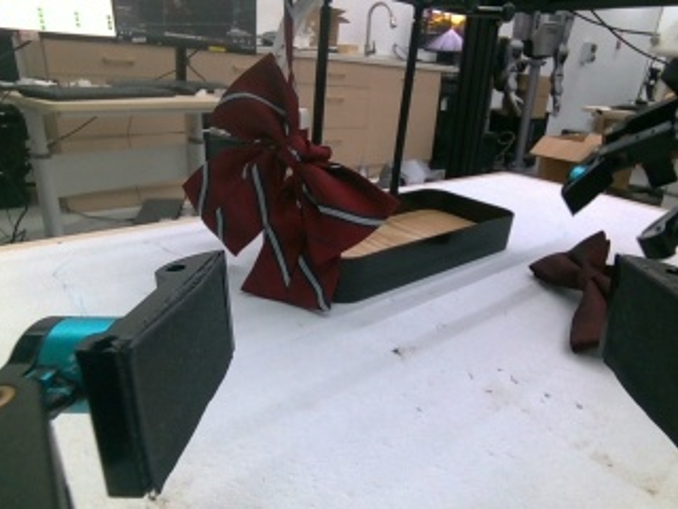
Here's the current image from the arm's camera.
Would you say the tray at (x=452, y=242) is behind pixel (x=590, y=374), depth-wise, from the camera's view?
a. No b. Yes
b
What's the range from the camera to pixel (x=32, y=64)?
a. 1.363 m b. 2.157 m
b
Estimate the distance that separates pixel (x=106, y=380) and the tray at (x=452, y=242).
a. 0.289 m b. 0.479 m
a
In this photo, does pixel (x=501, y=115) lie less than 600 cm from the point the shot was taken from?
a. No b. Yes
b
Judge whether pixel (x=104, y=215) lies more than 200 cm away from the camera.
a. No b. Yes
b
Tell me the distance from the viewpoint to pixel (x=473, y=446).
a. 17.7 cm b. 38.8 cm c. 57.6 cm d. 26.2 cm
a
